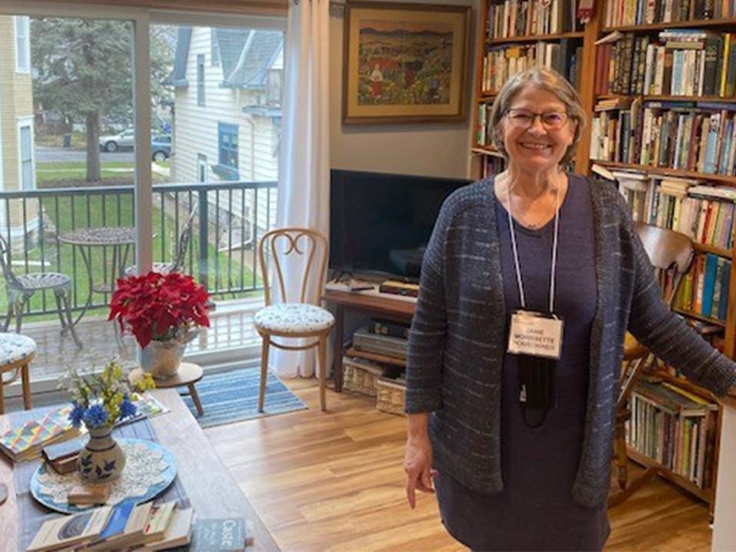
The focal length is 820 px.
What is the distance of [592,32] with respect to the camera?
12.1 ft

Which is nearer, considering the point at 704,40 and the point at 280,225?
the point at 704,40

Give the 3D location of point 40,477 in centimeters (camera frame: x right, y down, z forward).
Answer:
(-94, 58, 231)

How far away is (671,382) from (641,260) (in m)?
1.91

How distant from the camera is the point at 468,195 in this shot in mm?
1751

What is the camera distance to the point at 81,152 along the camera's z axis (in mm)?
3930

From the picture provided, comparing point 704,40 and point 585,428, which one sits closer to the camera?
point 585,428

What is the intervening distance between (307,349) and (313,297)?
32 centimetres

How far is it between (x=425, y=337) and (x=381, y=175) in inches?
99.6

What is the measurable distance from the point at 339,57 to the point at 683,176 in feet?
6.20

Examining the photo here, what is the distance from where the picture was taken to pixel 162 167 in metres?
4.22

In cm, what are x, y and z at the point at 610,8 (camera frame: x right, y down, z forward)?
(104, -116, 360)

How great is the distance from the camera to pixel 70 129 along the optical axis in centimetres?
388

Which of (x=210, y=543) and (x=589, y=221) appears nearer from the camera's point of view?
(x=589, y=221)

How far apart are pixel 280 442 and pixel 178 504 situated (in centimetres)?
151

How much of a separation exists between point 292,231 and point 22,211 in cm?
133

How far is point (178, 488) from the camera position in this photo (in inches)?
91.3

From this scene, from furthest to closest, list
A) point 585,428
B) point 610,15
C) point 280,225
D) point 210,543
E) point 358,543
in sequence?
1. point 280,225
2. point 610,15
3. point 358,543
4. point 210,543
5. point 585,428

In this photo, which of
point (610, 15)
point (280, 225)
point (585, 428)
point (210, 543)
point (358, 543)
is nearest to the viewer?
point (585, 428)

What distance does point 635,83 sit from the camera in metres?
3.48

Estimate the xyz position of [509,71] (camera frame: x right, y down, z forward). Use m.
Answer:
(0.74, -1.07, 4.34)

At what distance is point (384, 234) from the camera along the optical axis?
4256mm

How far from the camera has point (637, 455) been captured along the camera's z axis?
3.58m
